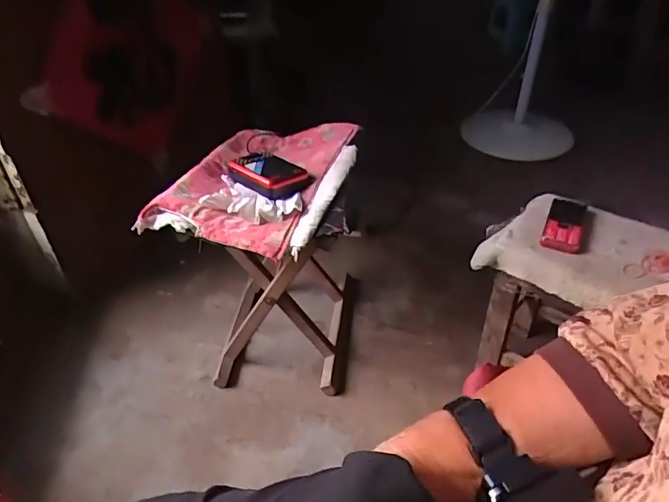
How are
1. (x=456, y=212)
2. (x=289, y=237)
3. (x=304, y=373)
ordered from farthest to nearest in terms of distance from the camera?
1. (x=456, y=212)
2. (x=304, y=373)
3. (x=289, y=237)

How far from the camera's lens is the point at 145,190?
45.78 inches

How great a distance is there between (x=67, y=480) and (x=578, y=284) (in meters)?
0.841

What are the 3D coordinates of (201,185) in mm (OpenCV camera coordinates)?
(-206, -102, 764)

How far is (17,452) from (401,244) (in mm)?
894

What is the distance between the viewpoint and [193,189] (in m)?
0.751

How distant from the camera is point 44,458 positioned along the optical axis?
2.691 ft

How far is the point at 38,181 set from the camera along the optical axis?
93.7cm

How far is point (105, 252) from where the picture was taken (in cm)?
104.6

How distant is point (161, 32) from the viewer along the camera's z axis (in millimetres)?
1146

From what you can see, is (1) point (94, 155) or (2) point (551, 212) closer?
(2) point (551, 212)

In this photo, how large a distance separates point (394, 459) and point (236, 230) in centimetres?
45.1

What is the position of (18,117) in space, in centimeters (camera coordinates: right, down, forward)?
(-55.4, -23.4, 86.0)

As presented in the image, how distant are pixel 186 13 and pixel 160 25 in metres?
0.095

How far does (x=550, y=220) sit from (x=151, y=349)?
78.6 centimetres

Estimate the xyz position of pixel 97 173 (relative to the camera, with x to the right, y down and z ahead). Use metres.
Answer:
(-0.512, -0.167, 1.058)

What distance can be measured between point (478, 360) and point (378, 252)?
416mm

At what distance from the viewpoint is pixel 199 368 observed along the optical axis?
37.61 inches

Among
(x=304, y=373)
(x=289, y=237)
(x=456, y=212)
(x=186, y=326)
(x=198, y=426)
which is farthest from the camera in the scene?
(x=456, y=212)

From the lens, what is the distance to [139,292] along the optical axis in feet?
3.583

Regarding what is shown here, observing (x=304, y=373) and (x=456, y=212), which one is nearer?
(x=304, y=373)

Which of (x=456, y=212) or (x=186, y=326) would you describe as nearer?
(x=186, y=326)

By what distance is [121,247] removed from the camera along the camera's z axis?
1057 millimetres
